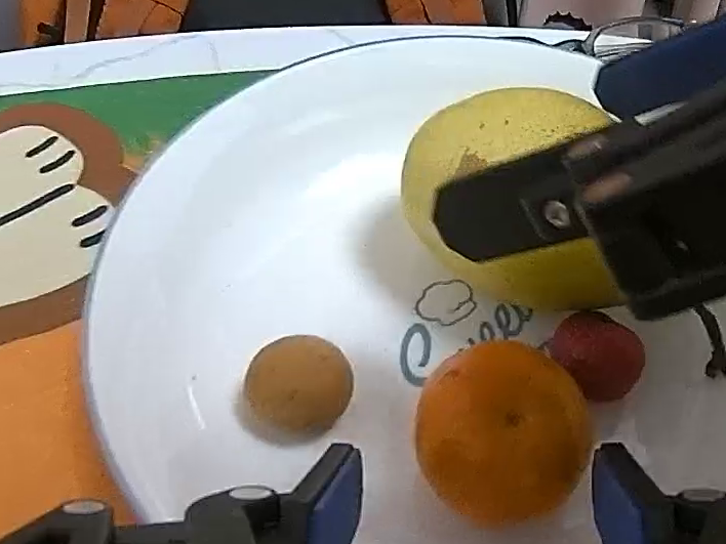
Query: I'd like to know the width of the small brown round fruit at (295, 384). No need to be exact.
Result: 28 millimetres.
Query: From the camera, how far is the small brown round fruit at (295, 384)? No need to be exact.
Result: 187 millimetres.
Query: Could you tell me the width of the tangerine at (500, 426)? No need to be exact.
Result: 41 millimetres.
